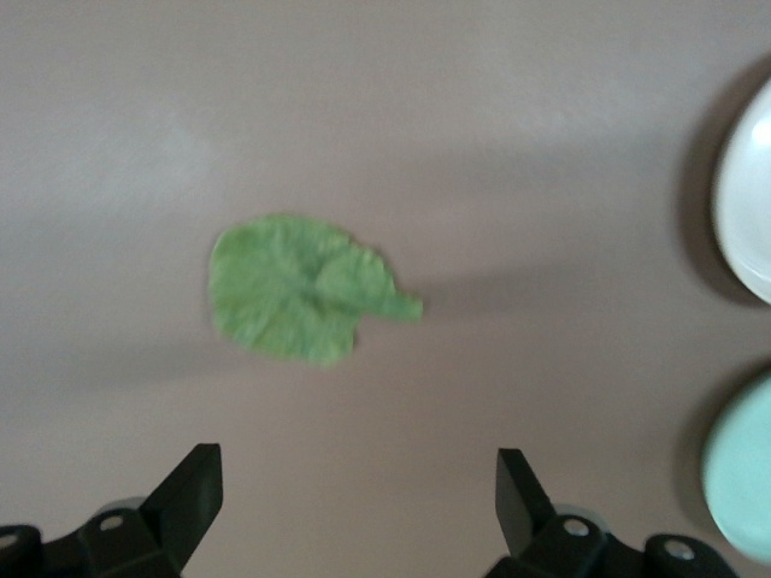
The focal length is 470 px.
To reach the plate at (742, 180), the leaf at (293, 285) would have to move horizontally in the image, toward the right.
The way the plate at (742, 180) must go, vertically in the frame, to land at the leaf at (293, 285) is down.
